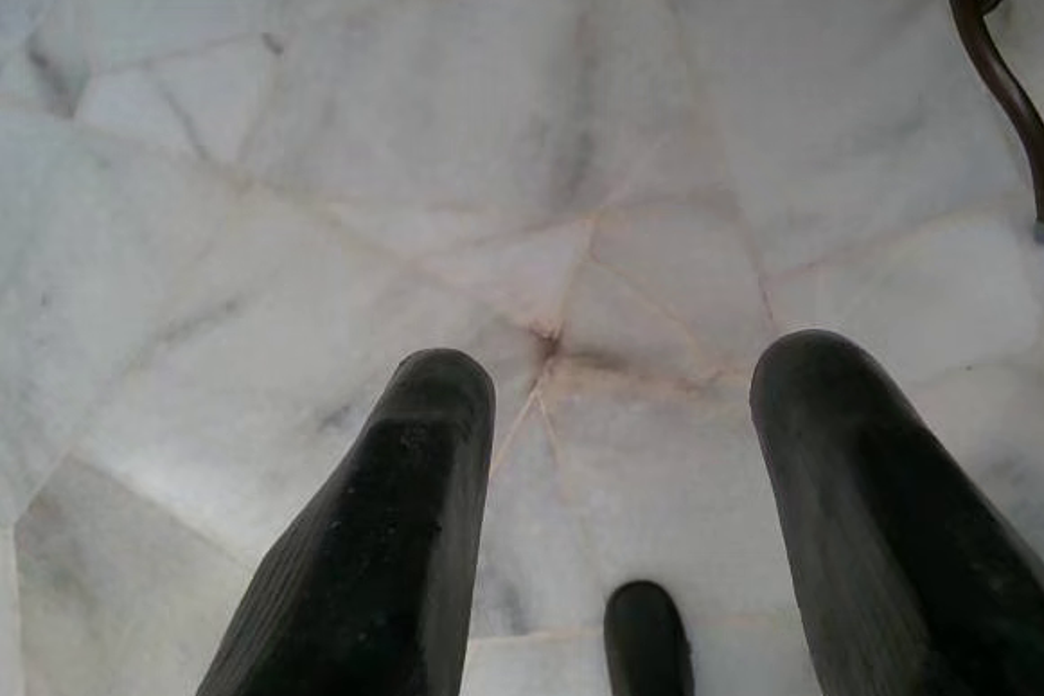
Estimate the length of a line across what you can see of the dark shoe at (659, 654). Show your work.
Physical size ≈ 7.0 cm
Opposite edges: (607, 662), (689, 650)
Size in pixels = √((689 - 607)² + (662 - 650)²) = 83 px
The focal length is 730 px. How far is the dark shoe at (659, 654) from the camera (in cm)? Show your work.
Depth = focal length × physical size / size in pixels = 730 × 7.0 / 83 = 61.6 cm
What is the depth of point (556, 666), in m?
0.633
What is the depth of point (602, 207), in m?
0.736
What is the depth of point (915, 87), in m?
0.803
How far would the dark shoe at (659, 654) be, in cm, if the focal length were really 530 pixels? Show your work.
Depth = focal length × physical size / size in pixels = 530 × 7.0 / 83 = 44.7 cm
